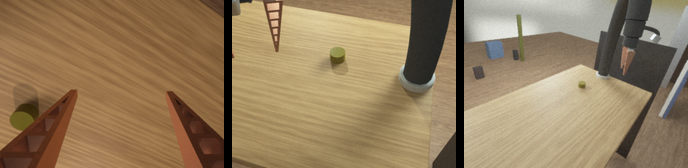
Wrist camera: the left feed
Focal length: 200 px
Relative to the gripper, the cylinder is on the left.
The estimated depth of the cylinder from the camera is 36.1 cm.
Seen from the hand camera, aiming at the cylinder calls for a shift down.
